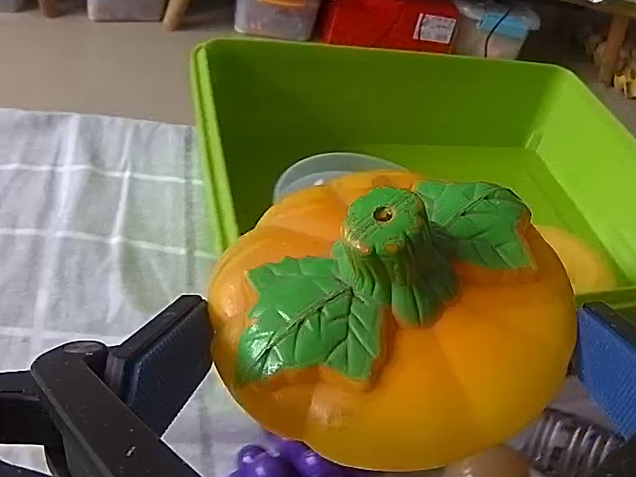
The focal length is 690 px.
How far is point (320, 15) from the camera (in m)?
1.231
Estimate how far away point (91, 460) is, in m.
0.069
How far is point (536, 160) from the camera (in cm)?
47.4
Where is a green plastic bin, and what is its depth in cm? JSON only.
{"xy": [519, 125], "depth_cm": 47.1}
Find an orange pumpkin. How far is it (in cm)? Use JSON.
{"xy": [392, 319], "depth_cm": 12.6}
